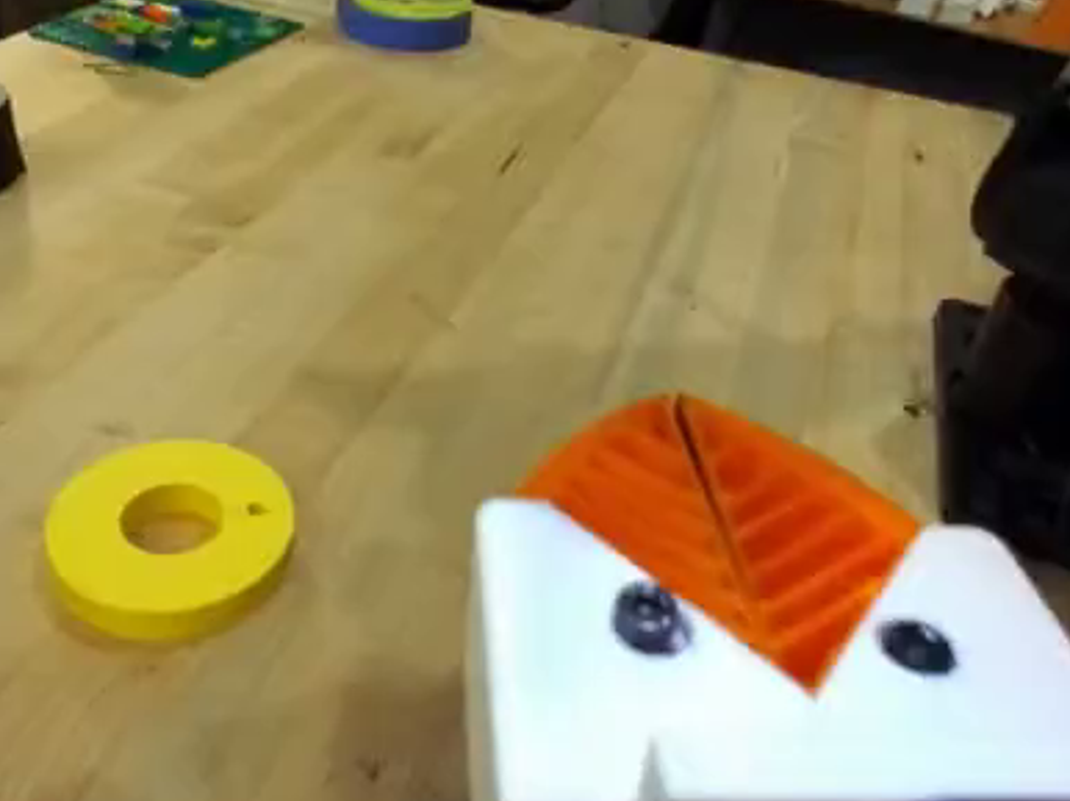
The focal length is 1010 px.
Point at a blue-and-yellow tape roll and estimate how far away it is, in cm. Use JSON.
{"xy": [408, 4], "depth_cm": 86.2}
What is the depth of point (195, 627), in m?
0.340
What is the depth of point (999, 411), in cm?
44.3
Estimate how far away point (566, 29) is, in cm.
94.5
